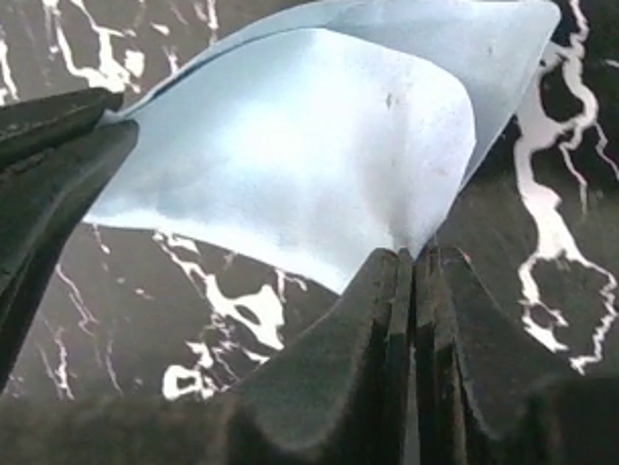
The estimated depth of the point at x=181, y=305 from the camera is 27cm.
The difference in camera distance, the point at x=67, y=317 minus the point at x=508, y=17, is 15cm.
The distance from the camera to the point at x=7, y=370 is 17cm.
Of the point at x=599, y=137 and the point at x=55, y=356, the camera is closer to the point at x=599, y=137.
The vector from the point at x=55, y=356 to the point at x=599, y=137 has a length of 22cm.
